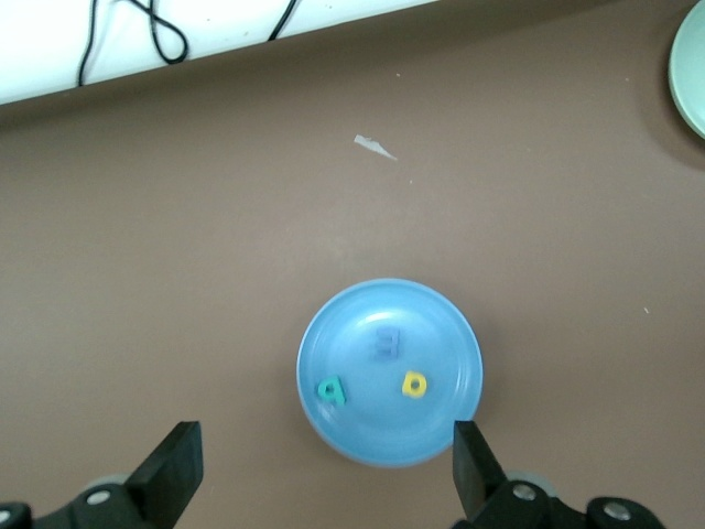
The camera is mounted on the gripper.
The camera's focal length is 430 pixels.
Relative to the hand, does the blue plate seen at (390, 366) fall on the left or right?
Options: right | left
right
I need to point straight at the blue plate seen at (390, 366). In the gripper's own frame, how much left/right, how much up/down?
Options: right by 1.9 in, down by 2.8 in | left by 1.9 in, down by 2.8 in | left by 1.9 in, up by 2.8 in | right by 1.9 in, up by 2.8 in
right by 1.9 in, down by 2.8 in
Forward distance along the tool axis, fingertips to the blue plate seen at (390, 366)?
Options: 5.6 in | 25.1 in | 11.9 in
11.9 in
